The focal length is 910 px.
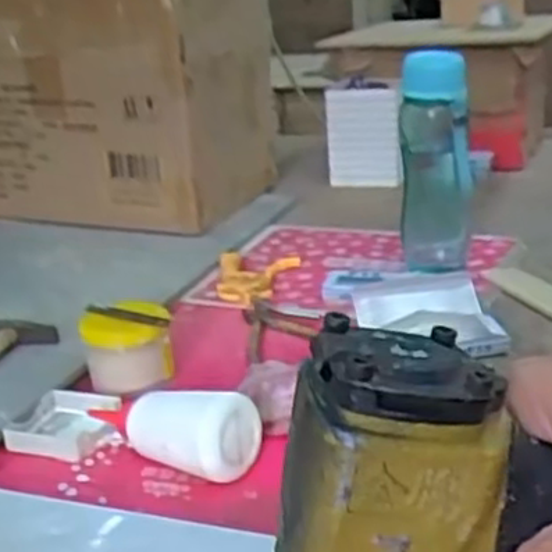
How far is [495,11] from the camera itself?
1.416 metres

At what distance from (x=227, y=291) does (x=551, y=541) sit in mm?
740

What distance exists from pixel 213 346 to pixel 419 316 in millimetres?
205

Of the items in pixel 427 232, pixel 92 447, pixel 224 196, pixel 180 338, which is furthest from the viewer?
pixel 224 196

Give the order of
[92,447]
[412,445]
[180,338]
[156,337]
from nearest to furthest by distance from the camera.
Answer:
[412,445], [92,447], [156,337], [180,338]

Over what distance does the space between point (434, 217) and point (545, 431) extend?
0.896 metres

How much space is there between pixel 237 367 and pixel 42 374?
0.592 ft

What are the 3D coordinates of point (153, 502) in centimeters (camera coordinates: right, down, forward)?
(-8.9, 16.5, 66.1)

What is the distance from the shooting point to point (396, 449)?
0.254m

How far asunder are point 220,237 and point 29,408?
44.4 centimetres

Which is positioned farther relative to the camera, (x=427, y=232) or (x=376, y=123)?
(x=376, y=123)

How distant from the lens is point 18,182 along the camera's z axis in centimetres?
126.4

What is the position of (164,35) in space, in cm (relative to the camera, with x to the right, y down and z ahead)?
(-13.1, -28.4, 110.5)

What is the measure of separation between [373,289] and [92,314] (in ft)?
0.920

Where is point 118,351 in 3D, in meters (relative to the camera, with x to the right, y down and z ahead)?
(-0.135, 0.065, 0.788)

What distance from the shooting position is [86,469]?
2.311ft

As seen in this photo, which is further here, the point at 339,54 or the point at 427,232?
the point at 339,54

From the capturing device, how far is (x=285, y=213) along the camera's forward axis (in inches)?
52.27

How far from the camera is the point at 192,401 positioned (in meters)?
0.675

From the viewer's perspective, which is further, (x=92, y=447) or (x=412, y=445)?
(x=92, y=447)

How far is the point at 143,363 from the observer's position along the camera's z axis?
0.801 meters

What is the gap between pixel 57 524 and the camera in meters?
0.602

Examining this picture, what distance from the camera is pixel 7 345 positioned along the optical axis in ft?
2.822
